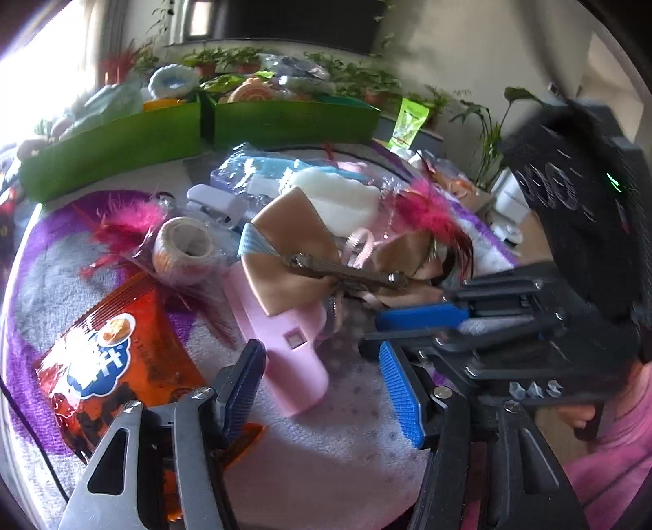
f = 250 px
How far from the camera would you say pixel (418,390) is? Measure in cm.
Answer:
7.4
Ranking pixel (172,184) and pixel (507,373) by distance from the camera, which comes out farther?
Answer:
pixel (172,184)
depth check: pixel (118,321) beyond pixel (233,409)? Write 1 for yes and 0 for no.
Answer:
1
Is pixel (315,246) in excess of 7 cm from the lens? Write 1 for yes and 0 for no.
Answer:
1
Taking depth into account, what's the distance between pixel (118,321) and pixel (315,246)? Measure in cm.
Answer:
12.8
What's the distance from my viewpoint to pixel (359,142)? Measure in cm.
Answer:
38.6
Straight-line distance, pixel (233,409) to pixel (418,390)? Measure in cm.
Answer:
6.1
